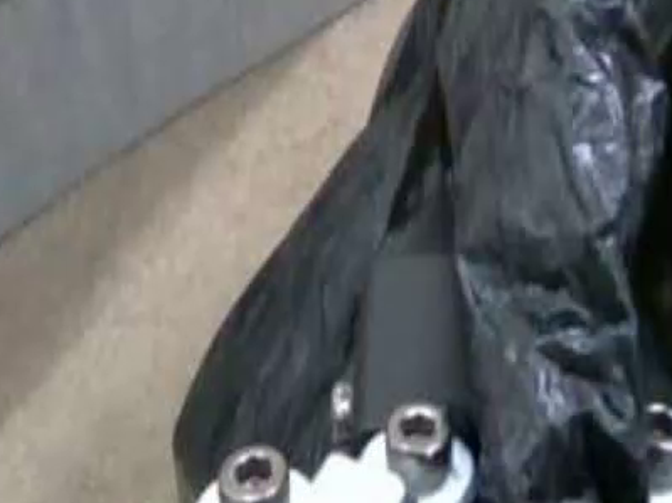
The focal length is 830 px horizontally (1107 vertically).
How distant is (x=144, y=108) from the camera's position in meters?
0.658

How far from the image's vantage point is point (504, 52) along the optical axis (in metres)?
0.120

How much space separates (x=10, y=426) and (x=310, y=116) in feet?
0.979

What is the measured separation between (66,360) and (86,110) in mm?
140

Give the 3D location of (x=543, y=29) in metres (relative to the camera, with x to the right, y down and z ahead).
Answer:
(0.030, -0.024, 0.113)

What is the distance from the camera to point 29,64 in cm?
55.7

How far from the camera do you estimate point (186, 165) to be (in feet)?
2.193

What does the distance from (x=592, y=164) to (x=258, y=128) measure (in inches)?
23.67

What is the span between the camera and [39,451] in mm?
537

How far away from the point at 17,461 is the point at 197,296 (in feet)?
0.470

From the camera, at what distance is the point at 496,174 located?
11.0cm

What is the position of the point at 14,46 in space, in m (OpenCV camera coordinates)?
(-0.203, -0.099, 0.542)

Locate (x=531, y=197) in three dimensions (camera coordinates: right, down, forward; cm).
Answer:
(2.6, -0.5, 10.5)

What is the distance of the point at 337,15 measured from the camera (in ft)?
2.528

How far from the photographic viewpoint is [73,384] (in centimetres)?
56.3

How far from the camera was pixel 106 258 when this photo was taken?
0.617m
